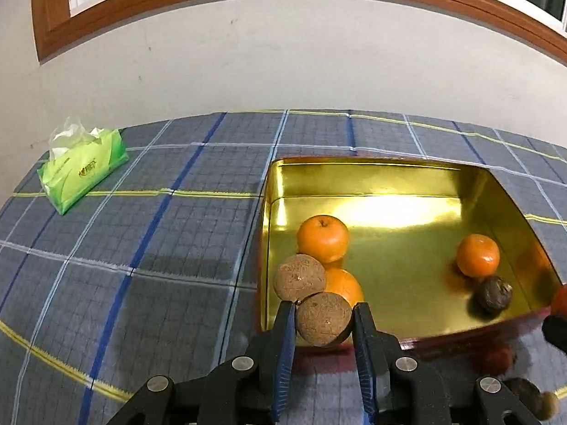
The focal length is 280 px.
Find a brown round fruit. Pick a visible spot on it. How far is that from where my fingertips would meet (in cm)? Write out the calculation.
Where the fingertips would meet: pixel (322, 310), depth ≈ 13.1 cm
Brown round fruit: pixel (299, 277), depth ≈ 12.1 cm
Forward = object depth - fingertip depth = 12.1 - 13.1 = -1.0 cm
Right of the fingertips ≈ -1.0 cm
Down from the fingertips ≈ -1.7 cm
Distance = √(forward² + right² + down²) = √((-1.0)² + (-1.0)² + (-1.7)²) = 2.2 cm
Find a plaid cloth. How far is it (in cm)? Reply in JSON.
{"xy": [108, 295], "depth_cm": 19.6}
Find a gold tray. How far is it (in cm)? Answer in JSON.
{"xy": [406, 214], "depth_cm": 28.3}
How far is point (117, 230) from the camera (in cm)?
24.7
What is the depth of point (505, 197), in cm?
24.4
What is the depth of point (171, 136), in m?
0.384
